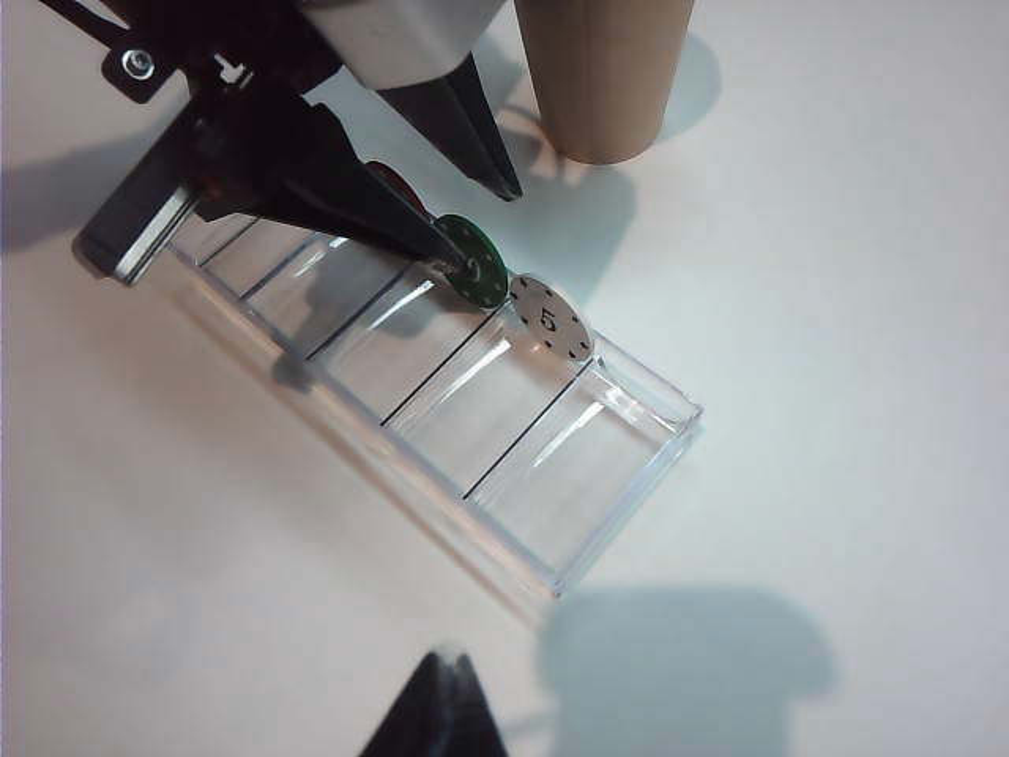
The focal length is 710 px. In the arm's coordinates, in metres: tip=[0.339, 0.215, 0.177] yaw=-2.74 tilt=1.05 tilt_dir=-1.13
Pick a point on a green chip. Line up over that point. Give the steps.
Green chip: at (481, 284)
Going straight down, the gripper lands at: (519, 717)
Error right in the picture ≈ -0.015 m
Error up in the picture ≈ 0.144 m
Picture right, in the arm's axes = (cos(yaw), sin(yaw)) = (cos(-2.74), sin(-2.74)) = (-0.920, -0.391)
Picture up, in the arm's axes = (-sin(yaw), cos(yaw)) = (0.391, -0.920)
Move = error right × picture right + error up × picture up = -0.015 × (-0.920, -0.391) + 0.144 × (0.391, -0.920) = (0.070, -0.127) m
Goal = tip + move = (0.339, 0.215) + (0.070, -0.127) = (0.409, 0.088) m
Length of the move = √(0.070² + (-0.127)²) = 0.145 m
Already lined up (within 0.02 m)? 0.145 ≥ 0.02, so no
